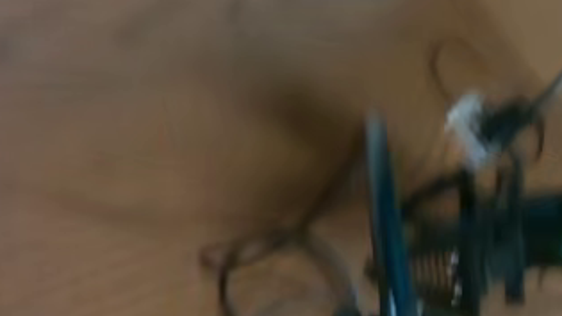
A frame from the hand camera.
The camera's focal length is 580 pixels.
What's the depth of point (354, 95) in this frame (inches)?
Its depth is about 26.1 in.
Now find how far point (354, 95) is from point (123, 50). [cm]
It comes to 25.6 cm.
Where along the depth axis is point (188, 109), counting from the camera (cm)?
About 53.3 cm.
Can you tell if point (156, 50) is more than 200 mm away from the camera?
Yes
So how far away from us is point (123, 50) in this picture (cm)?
53.0 cm, roughly.
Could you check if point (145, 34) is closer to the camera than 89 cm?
Yes
